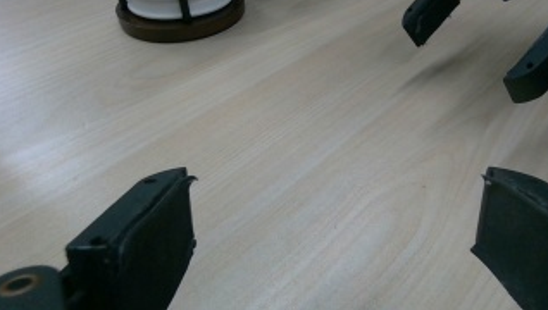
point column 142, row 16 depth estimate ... 30.2 cm
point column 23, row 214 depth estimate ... 18.8 cm
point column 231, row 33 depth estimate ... 30.7 cm
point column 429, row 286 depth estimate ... 14.5 cm
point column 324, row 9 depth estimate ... 32.9 cm
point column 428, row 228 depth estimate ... 16.4 cm
